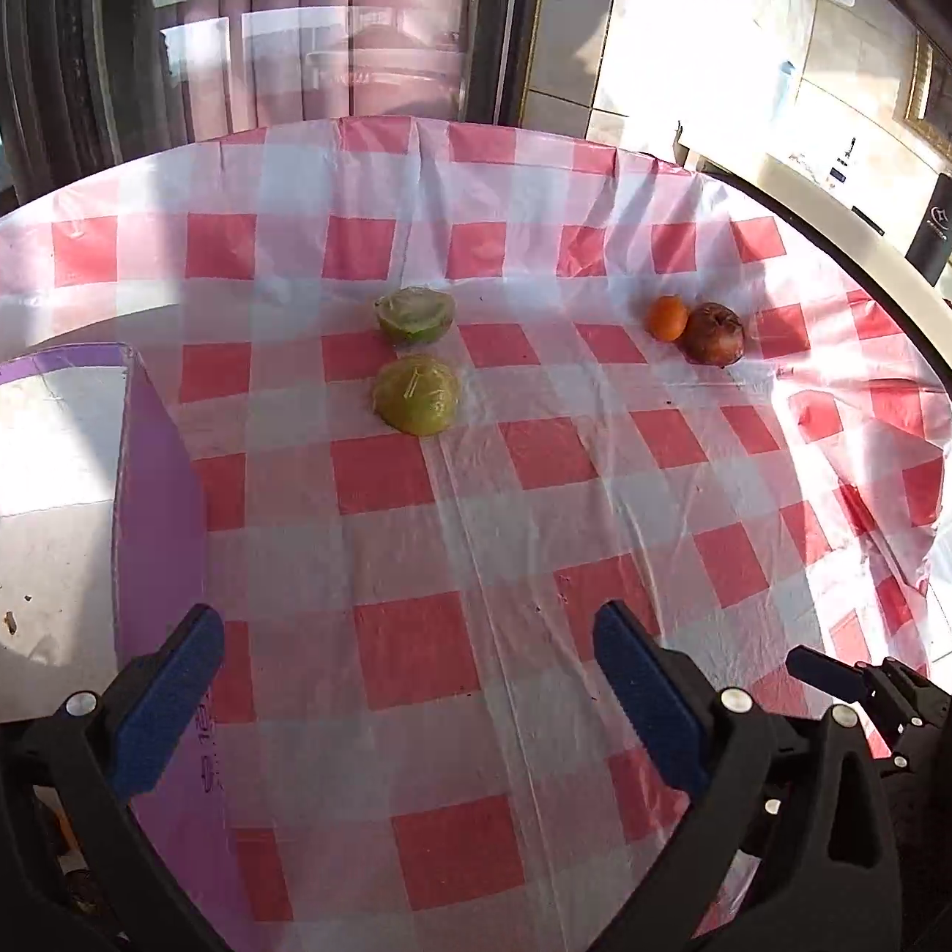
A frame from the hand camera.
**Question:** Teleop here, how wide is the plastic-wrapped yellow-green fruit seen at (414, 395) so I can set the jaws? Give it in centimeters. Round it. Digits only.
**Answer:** 6

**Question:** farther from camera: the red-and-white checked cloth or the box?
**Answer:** box

